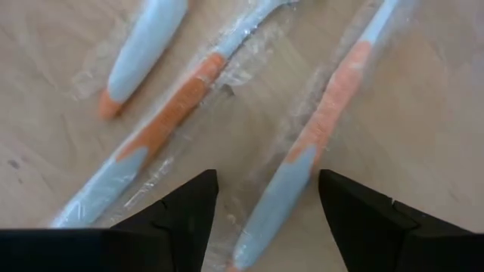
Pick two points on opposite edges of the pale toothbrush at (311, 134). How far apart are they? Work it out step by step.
Real span ≈ 1.2 cm
Opposite edges: (303, 130), (327, 143)
Span in the image = sqrt((327 - 303)^2 + (143 - 130)^2) = 27 px
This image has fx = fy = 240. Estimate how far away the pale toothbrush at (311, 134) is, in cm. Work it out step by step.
Distance = focal length * real span / span in the image = 240 * 1.2 / 27 = 10.7 cm
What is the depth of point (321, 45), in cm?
10.4
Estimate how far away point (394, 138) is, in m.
0.105
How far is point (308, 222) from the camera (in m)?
0.107
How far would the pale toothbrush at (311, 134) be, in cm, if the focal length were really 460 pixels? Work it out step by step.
Distance = focal length * real span / span in the image = 460 * 1.2 / 27 = 20.4 cm
